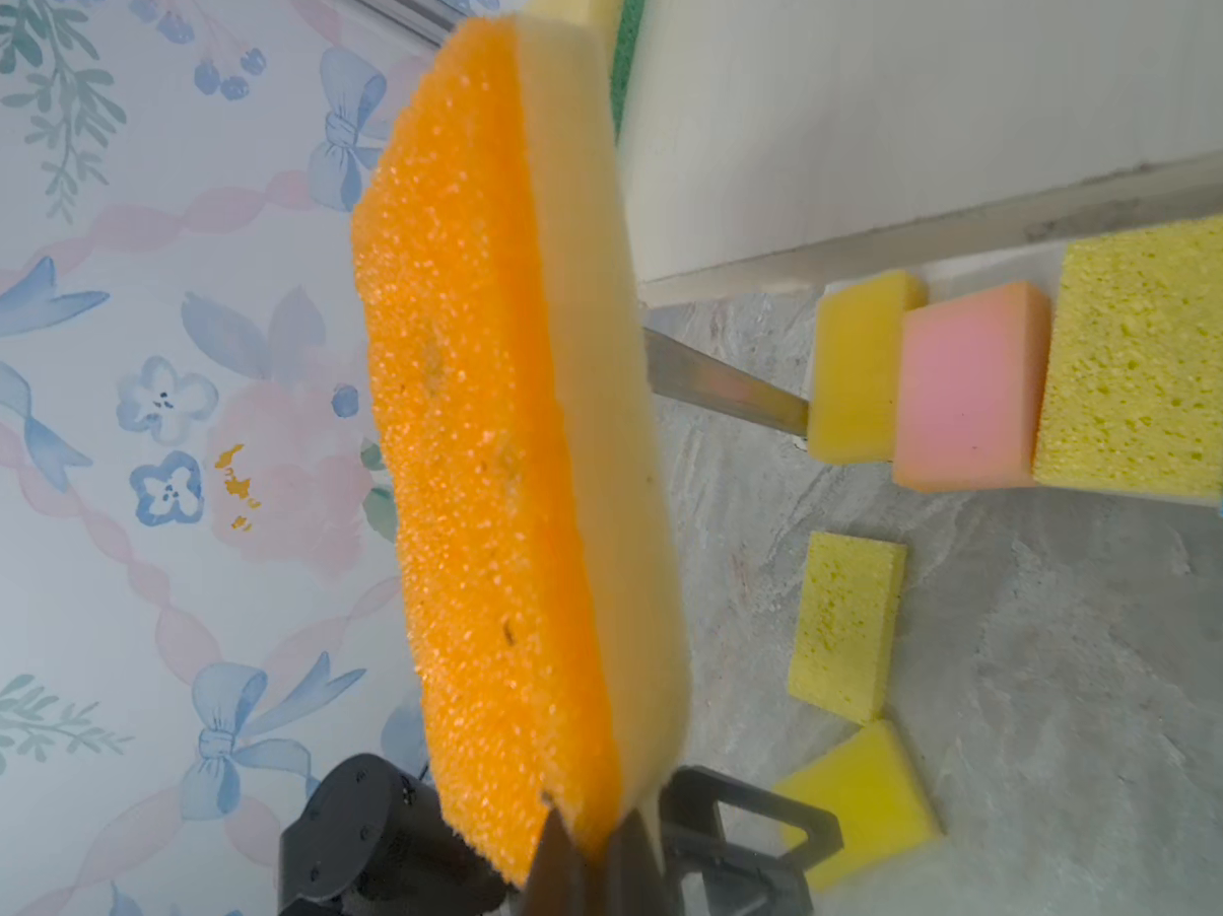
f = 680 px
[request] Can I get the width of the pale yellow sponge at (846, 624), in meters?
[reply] Looks like 0.073 meters.
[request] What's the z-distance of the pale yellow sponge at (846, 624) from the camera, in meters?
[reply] Its depth is about 0.499 meters.
